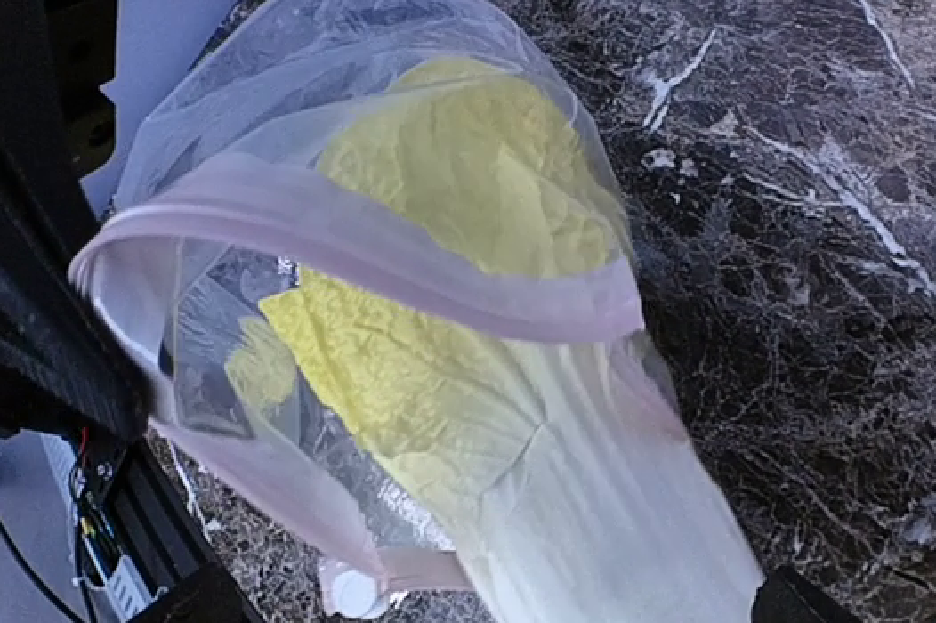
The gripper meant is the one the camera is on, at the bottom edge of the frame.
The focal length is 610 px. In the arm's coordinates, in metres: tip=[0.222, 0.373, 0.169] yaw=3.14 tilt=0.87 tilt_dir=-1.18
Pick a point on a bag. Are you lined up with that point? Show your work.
Bag: at (470, 460)
Where the gripper would land if it went straight down: (585, 577)
Offset right in the picture ≈ -0.027 m
Offset up in the picture ≈ 0.030 m
Picture right, in the arm's axes = (cos(yaw), sin(yaw)) = (cos(3.14), sin(3.14)) = (-1.000, 0.002)
Picture up, in the arm's axes = (-sin(yaw), cos(yaw)) = (-0.002, -1.000)
Move = offset right × picture right + offset up × picture up = -0.027 × (-1.000, 0.002) + 0.030 × (-0.002, -1.000) = (0.027, -0.030) m
New position = tip + move = (0.222, 0.373) + (0.027, -0.030) = (0.249, 0.343) m
Distance to move = √(0.027² + (-0.030)²) = 0.040 m
Lined up (within 0.02 m)? 0.040 ≥ 0.02, so no
